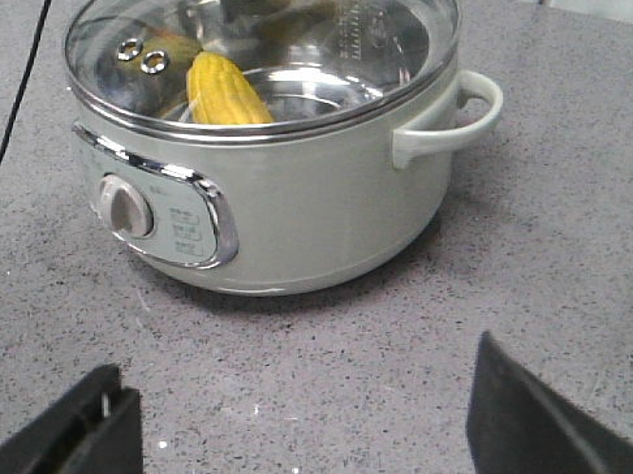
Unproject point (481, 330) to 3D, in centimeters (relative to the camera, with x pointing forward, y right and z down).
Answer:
(39.2, 9.9, 5.6)

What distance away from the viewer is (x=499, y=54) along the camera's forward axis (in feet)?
2.04

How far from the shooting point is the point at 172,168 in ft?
1.07

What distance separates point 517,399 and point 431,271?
334 millimetres

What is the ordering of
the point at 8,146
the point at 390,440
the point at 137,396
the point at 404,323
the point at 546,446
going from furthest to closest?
the point at 8,146
the point at 404,323
the point at 390,440
the point at 137,396
the point at 546,446

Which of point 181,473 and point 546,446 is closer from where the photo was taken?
point 546,446

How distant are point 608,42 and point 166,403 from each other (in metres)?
0.53

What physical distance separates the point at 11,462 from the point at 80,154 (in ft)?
1.03

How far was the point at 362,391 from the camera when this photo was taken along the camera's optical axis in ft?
1.19

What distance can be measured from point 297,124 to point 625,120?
0.35m

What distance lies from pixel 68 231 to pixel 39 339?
9.8cm

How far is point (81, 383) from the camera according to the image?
0.10m

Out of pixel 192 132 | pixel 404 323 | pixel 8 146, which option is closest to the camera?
pixel 192 132

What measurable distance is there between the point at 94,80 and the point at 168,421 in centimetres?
20.1

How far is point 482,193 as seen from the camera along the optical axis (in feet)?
1.58

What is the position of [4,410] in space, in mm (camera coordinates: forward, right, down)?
(363, -178, 99)

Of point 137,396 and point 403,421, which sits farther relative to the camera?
point 403,421

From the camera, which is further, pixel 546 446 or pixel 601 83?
pixel 601 83

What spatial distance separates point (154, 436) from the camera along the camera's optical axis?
0.35 meters

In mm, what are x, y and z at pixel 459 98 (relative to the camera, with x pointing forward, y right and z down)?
(374, 82, -80)

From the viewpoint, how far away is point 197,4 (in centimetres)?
46.5

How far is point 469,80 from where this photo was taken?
14.45 inches

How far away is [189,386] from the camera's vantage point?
37.0 centimetres
